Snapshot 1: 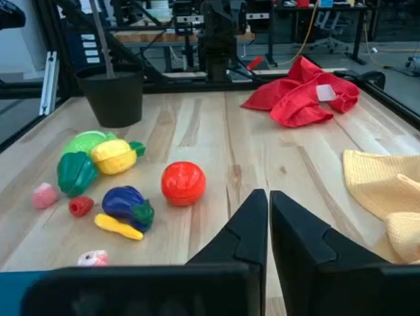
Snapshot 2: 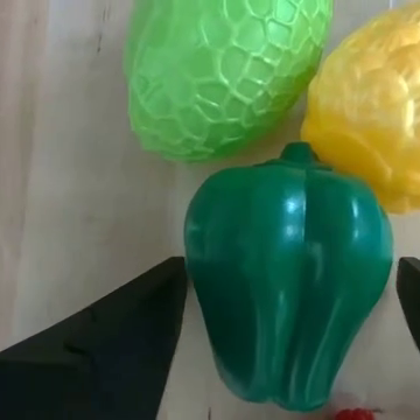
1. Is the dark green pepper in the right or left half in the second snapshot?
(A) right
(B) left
A
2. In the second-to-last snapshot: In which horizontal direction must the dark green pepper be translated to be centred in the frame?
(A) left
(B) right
B
